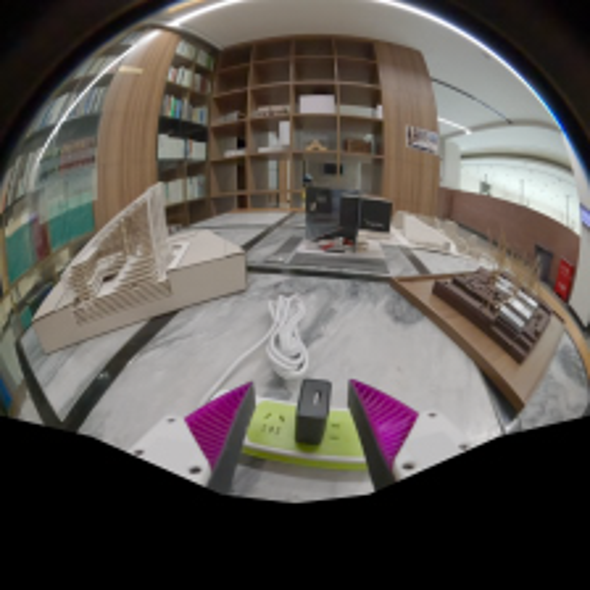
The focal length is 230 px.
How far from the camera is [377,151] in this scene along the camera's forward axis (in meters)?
2.422

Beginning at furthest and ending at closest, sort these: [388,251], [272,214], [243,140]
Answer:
1. [243,140]
2. [272,214]
3. [388,251]

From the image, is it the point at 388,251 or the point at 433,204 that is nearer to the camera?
the point at 388,251

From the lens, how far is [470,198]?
4453mm

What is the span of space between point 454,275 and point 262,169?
119.40 inches

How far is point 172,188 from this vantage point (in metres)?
1.939

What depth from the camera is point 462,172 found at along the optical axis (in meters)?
5.063

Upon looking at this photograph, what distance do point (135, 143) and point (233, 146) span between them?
1.988 metres

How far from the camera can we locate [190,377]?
275 millimetres

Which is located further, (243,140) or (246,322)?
(243,140)

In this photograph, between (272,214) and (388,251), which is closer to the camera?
(388,251)

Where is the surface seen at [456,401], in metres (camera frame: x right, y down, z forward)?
(0.213, 0.141, 0.220)

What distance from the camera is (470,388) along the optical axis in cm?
23.3

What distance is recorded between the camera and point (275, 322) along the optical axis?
1.136ft

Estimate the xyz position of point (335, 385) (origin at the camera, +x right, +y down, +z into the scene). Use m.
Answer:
(0.051, 0.115, 0.271)

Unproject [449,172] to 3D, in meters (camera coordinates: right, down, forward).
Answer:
(4.681, -3.716, 5.051)

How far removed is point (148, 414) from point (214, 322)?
212 mm

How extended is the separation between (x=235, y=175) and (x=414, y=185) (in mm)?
2582

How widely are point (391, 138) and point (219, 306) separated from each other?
8.846ft

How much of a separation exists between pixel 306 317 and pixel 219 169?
10.224ft

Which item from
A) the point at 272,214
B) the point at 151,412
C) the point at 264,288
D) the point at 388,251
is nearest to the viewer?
the point at 151,412

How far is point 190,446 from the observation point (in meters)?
0.075

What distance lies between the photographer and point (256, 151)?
2.419 m
